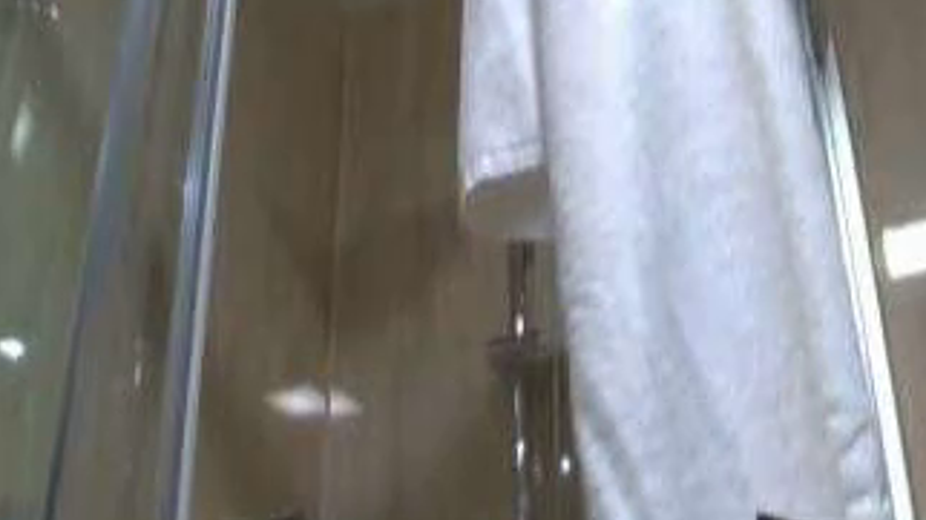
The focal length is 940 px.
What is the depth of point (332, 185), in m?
1.706
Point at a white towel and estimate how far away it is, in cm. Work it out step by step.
Location: (639, 104)
Edge pixels: (462, 115), (801, 51)
Apparent size = √((801 - 462)² + (115 - 51)²) = 345 px
Actual size ≈ 23.5 cm
Depth = focal length · actual size / apparent size = 940 · 23.5 / 345 = 64.0 cm
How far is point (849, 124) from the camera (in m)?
1.311
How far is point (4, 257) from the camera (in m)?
0.754
